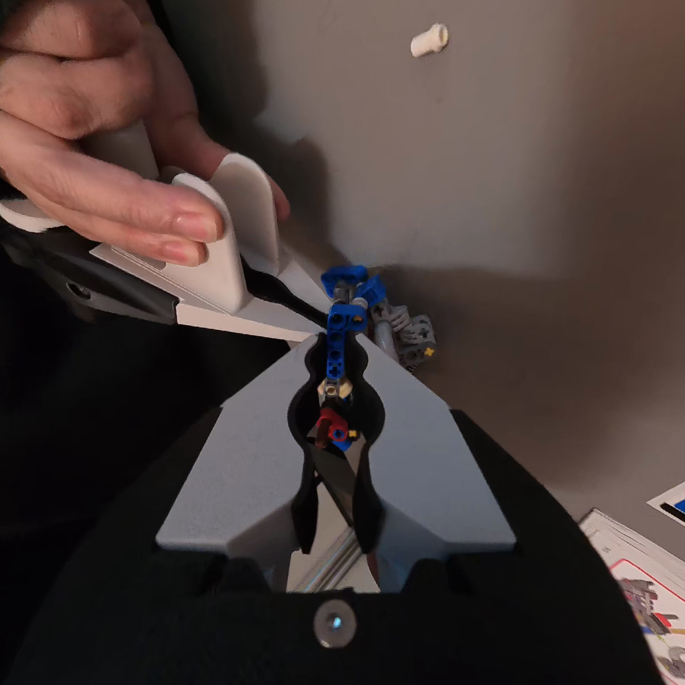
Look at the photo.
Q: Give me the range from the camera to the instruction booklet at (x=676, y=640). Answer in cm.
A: Estimated at 17 centimetres.
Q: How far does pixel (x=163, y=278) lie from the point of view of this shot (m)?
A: Approximately 0.15 metres.
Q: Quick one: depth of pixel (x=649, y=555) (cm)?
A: About 16 centimetres.
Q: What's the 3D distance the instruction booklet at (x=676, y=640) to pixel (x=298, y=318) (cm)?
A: roughly 24 centimetres
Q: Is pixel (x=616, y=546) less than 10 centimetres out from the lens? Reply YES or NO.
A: NO
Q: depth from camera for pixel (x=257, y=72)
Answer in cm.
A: Maybe 17 centimetres.
